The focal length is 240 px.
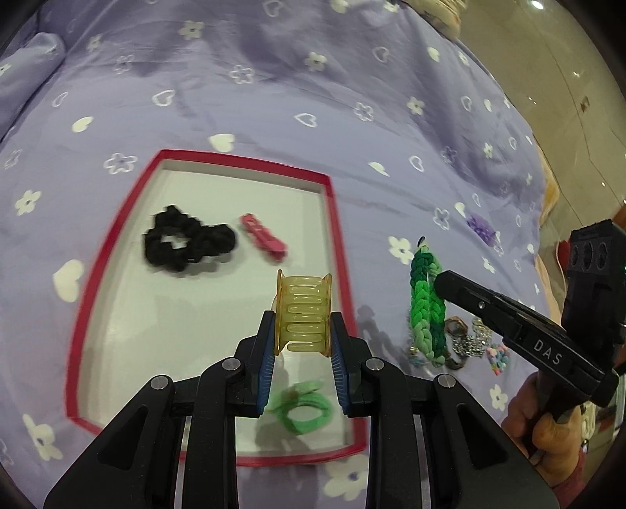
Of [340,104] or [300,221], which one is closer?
[300,221]

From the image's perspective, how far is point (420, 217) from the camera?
342 millimetres

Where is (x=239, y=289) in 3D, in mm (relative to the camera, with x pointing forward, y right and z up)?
(198, -53, -27)

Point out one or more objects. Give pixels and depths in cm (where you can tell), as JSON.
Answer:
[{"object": "black scrunchie", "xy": [188, 245], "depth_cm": 18.1}, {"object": "green hair tie", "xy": [301, 407]}, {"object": "pink clip", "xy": [263, 237], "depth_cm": 22.2}, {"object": "purple pom", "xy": [482, 229], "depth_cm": 39.0}, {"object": "red-rimmed white tray", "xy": [333, 220], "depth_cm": 24.7}]

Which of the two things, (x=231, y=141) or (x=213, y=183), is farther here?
(x=231, y=141)

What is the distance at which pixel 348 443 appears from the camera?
0.143 metres

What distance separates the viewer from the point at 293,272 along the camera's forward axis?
0.733 feet

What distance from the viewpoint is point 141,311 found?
6.20 inches

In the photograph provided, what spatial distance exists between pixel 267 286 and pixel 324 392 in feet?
0.337

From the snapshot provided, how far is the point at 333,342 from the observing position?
99mm

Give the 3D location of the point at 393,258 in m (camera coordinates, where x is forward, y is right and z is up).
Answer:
(0.279, 0.111, -0.001)

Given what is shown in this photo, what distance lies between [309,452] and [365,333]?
0.117 meters

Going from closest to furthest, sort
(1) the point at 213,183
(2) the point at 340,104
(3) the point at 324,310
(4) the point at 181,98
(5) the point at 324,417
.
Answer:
1. (3) the point at 324,310
2. (5) the point at 324,417
3. (1) the point at 213,183
4. (4) the point at 181,98
5. (2) the point at 340,104

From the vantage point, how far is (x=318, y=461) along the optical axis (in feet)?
0.374

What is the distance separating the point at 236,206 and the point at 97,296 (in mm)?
166

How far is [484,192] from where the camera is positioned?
51.3cm

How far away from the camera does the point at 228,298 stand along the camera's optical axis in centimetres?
19.1
